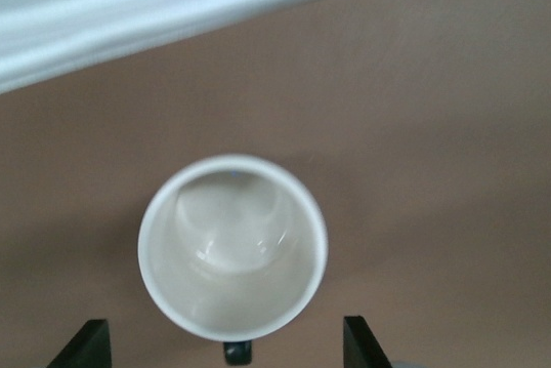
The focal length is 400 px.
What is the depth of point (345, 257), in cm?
28.6
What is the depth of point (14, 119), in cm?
26.7
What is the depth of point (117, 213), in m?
0.28
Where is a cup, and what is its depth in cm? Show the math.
Position in the image: (232, 239)
Endpoints: (166, 181), (297, 313)
Apparent size = √((297 − 166)² + (313 − 181)²) = 186 px
True size ≈ 11.7 cm
Depth = focal length × true size ÷ apparent size = 400 × 11.7 ÷ 186 = 25.2 cm
